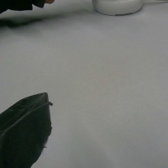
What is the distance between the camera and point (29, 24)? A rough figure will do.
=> 16 in
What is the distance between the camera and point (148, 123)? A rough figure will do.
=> 7 in
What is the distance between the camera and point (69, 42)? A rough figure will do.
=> 13 in
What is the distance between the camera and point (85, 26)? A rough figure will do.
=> 14 in
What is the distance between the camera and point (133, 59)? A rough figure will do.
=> 10 in
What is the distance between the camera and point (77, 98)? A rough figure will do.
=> 8 in
